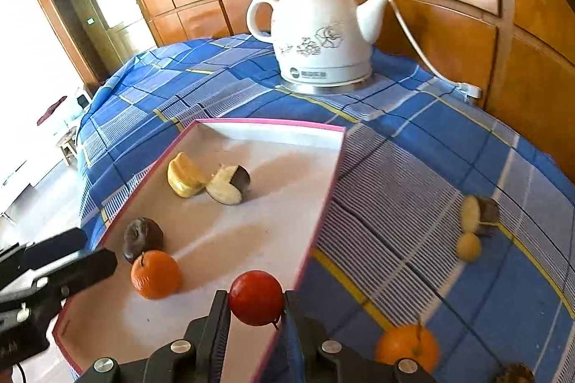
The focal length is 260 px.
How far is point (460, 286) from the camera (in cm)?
15.0
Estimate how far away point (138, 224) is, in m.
0.22
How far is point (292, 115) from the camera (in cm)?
30.3
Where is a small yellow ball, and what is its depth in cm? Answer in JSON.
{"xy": [468, 249], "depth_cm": 15.0}
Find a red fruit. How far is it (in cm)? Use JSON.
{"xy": [257, 294], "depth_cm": 10.9}
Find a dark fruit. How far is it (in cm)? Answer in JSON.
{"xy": [143, 236], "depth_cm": 21.1}
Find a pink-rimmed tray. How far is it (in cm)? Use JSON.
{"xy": [215, 241], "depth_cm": 22.0}
